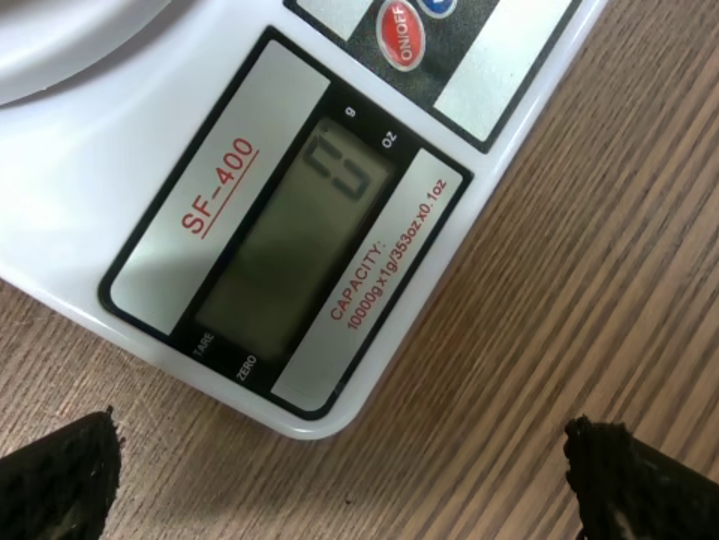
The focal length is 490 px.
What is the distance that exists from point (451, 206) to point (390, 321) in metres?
0.030

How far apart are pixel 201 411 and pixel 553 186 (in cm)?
11.0

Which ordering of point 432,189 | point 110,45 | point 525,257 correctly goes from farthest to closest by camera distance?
point 525,257, point 432,189, point 110,45

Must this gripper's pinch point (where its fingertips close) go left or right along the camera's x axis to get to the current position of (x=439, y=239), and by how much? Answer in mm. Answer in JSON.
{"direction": "right", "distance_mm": 20}

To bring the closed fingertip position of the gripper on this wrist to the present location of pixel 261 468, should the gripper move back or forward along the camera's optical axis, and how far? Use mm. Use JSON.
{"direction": "forward", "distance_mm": 30}

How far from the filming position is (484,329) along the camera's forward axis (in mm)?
131

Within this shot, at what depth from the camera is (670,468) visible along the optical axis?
7.4cm

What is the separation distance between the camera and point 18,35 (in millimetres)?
82

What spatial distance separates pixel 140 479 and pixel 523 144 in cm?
13.3

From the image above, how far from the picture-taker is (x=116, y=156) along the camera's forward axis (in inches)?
3.84

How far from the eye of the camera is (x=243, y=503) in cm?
12.5

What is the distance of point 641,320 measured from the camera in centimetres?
13.6

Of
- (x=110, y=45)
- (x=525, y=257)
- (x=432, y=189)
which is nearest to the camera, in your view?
(x=110, y=45)

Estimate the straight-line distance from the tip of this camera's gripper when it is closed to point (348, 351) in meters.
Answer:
0.022

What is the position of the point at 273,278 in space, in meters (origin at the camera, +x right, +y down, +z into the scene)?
(-0.019, 0.002, 0.106)

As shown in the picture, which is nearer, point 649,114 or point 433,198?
point 433,198

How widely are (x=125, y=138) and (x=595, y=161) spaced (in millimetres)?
118

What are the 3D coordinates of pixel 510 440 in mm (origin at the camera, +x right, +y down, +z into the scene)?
(41, 46, 132)

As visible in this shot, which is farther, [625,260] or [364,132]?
[625,260]

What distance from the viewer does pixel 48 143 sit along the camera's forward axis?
9.5 cm

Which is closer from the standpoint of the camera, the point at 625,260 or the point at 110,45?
the point at 110,45

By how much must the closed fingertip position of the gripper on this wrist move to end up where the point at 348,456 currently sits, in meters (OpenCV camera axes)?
(-0.002, 0.015, 0.032)

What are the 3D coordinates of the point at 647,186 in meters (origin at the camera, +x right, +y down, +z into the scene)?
(0.081, -0.023, 0.135)

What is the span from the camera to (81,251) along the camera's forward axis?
0.098 m

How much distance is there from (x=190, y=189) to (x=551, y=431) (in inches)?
4.41

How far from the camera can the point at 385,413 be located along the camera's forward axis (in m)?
0.128

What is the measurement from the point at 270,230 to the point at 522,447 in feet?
0.295
